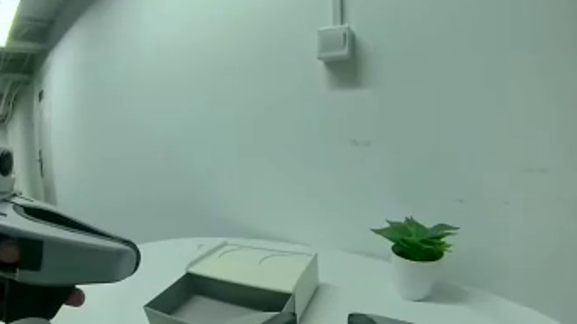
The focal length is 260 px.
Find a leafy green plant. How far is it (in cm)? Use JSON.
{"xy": [414, 241], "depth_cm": 48.5}
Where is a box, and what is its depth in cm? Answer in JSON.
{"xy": [235, 280], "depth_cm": 46.0}
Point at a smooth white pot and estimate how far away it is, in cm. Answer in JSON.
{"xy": [414, 279], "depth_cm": 48.3}
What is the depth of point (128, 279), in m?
0.553
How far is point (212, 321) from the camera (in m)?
0.430
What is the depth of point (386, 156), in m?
0.658
